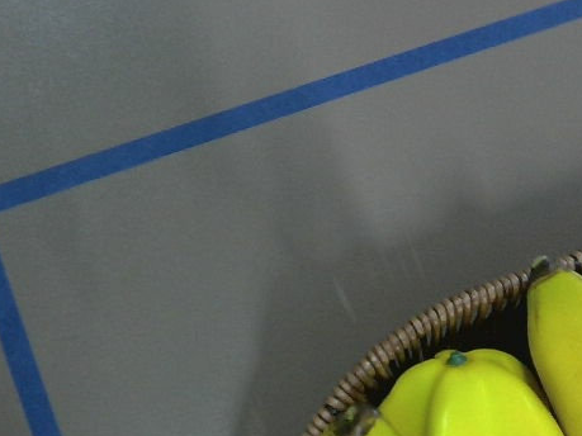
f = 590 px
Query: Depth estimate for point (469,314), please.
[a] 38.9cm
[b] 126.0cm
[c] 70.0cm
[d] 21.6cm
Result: d
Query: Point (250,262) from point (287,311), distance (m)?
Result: 0.025m
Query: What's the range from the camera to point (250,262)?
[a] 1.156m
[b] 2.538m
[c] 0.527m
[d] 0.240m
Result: d
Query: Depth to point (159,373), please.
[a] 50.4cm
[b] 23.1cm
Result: b
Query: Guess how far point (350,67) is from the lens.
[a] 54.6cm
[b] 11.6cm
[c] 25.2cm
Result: c
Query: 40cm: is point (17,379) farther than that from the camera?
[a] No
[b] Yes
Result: a
